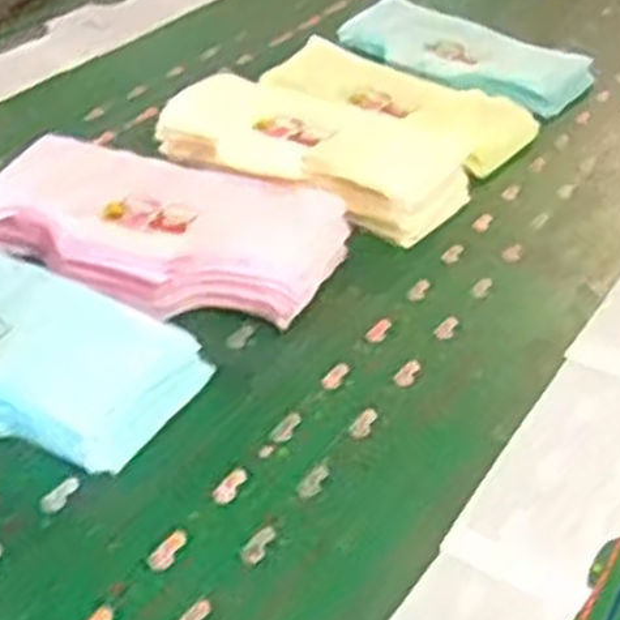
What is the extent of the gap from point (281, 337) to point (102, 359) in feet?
0.562

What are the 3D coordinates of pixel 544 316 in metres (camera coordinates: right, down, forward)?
(0.229, 0.006, 0.995)

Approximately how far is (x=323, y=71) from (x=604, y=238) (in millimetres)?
454

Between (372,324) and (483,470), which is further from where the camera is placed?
(372,324)

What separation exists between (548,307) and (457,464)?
24.9cm

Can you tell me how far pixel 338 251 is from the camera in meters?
1.028

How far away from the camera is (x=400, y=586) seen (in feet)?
2.391

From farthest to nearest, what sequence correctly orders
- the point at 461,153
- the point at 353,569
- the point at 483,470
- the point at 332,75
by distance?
the point at 332,75 → the point at 461,153 → the point at 483,470 → the point at 353,569

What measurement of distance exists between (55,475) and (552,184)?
0.670 m

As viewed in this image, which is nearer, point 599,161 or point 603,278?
point 603,278

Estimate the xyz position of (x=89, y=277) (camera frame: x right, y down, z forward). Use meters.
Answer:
(-0.203, -0.031, 0.976)

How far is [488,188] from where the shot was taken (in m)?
1.176

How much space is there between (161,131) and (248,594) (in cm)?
66.9

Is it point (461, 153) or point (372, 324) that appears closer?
point (372, 324)

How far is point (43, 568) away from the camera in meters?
0.740

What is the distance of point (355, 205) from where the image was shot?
1.067 metres

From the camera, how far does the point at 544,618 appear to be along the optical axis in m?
0.700

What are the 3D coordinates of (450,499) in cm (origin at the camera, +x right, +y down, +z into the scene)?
(10.9, 14.5, 79.4)

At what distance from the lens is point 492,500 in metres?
0.789

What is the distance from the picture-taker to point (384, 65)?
4.463 feet

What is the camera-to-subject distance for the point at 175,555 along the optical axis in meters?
0.747

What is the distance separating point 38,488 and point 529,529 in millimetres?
371

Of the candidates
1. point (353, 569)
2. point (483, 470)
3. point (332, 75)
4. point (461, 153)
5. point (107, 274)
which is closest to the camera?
point (353, 569)
